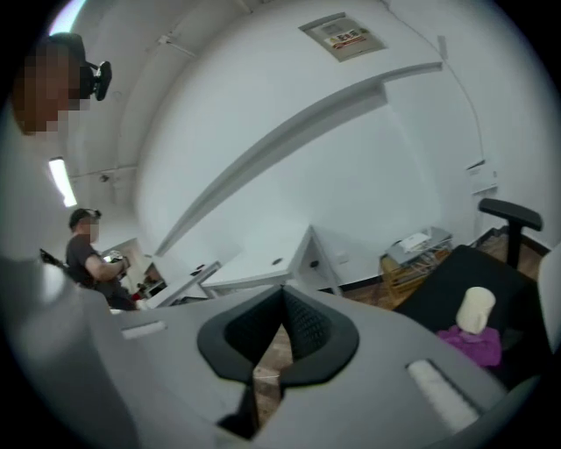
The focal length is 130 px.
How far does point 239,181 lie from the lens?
114.0 centimetres

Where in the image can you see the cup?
(475, 310)

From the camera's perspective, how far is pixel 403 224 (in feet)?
2.53

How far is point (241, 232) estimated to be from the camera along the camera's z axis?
4.342ft

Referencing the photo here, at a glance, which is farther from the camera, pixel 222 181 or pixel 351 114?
pixel 222 181

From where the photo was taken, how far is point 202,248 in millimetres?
1720

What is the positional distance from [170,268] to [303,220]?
358.7cm

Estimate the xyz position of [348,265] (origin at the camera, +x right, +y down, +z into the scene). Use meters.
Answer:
(0.554, 0.375, 1.021)

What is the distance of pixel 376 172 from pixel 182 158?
185.3 cm

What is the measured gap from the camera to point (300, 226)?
107.5cm

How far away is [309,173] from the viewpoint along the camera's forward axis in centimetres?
91.9

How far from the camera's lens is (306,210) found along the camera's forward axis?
3.333ft

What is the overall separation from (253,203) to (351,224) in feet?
2.71

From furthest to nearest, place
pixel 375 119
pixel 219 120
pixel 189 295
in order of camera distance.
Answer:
1. pixel 189 295
2. pixel 219 120
3. pixel 375 119

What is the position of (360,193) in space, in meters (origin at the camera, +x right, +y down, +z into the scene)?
(0.545, -0.194, 0.840)

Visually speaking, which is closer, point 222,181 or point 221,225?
point 222,181

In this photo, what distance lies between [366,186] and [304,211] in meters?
0.49

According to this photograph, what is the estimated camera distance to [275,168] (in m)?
0.99
